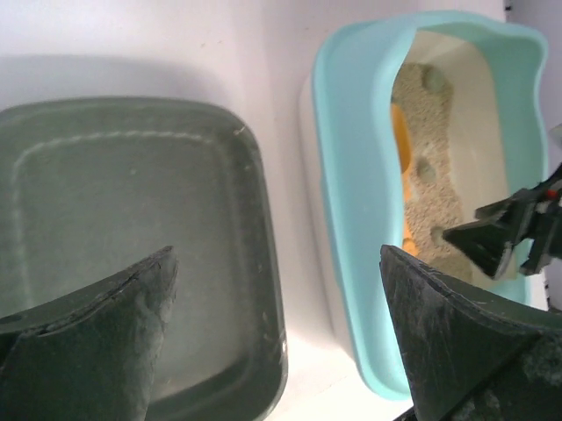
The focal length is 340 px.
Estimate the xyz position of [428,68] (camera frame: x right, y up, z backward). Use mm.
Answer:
(227, 224, -533)

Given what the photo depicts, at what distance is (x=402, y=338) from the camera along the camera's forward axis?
12.3 cm

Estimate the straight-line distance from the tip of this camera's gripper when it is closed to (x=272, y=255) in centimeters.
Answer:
23.0

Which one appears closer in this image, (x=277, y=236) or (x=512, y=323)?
(x=512, y=323)

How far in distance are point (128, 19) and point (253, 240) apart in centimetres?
27.9

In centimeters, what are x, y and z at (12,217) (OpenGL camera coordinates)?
(-25.4, -0.6, -31.7)

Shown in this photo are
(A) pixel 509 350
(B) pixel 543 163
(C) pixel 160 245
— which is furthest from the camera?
(B) pixel 543 163

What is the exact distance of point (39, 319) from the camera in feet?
0.24

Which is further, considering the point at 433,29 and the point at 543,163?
the point at 543,163

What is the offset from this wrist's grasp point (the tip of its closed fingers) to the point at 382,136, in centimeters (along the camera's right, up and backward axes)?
(9.7, 9.0, -17.7)

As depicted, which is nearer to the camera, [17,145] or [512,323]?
[512,323]

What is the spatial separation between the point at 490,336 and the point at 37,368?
90mm

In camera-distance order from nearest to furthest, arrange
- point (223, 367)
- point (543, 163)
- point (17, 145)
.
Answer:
point (17, 145)
point (223, 367)
point (543, 163)

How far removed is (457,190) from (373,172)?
324mm

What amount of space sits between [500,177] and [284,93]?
1.172 feet

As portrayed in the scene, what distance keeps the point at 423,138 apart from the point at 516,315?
53.6cm

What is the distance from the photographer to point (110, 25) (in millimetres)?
360

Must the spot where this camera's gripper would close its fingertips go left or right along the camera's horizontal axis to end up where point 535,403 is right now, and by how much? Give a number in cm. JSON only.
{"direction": "right", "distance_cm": 4.9}

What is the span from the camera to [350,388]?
498mm

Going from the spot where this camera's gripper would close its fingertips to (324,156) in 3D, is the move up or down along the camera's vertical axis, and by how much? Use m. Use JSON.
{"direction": "up", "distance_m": 0.077}

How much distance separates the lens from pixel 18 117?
0.28 metres

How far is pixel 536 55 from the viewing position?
16.47 inches

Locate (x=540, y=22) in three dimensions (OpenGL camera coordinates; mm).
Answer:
(528, 388, -696)

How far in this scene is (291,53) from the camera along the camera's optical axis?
0.46 metres

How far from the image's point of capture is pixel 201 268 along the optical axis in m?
0.40

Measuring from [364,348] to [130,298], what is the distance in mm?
342

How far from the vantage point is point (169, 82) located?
38.7 cm
